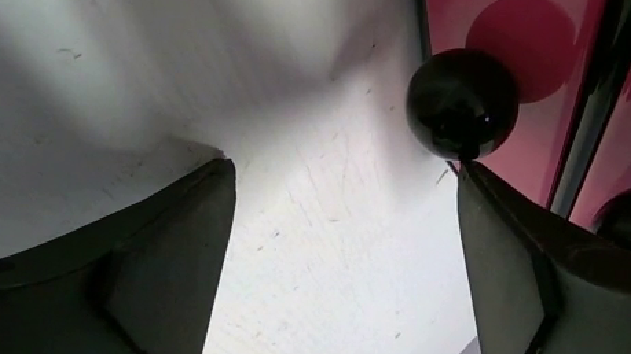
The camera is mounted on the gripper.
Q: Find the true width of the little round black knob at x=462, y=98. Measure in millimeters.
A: 29 mm, roughly.
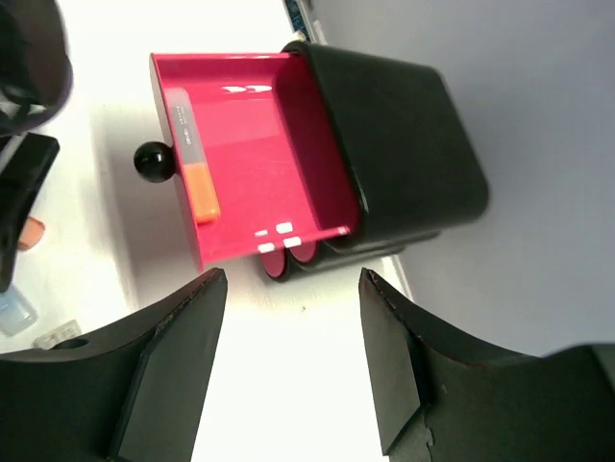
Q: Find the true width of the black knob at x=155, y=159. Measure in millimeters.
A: 28 mm, roughly.
